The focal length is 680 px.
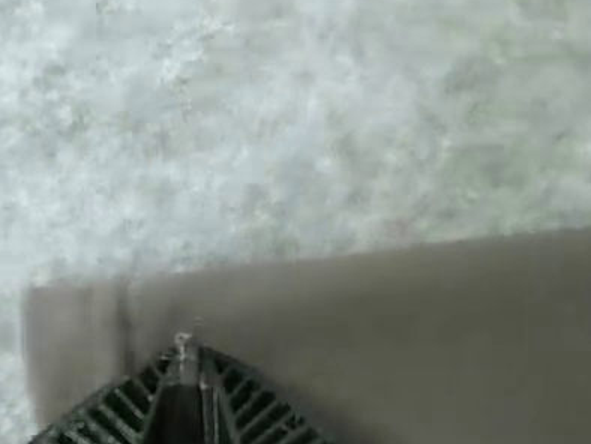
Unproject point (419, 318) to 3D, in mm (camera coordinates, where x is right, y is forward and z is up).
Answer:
(23, 128, -18)

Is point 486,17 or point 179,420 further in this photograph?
point 486,17

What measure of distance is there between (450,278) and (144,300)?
5.7 cm

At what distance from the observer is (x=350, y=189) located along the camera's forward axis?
0.438 feet

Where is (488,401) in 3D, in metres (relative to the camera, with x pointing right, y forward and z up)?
(0.035, 0.127, -0.033)

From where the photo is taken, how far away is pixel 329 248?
13.1 centimetres

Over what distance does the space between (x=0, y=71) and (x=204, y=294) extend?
0.191 feet

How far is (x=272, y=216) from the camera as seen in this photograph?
132mm

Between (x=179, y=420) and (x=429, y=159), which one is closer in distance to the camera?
(x=179, y=420)

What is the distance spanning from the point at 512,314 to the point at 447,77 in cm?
4.7

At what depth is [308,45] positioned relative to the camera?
0.135 m

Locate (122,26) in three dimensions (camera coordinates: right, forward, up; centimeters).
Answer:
(-3.4, 13.1, 3.8)

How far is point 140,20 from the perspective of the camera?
132mm

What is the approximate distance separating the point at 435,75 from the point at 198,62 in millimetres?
46

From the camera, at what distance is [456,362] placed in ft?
0.419

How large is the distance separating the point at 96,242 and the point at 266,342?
3.8 cm

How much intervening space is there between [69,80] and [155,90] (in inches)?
0.65

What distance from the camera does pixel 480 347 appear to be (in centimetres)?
12.8

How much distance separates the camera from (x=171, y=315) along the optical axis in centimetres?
12.5

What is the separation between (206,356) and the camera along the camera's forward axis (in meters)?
0.119
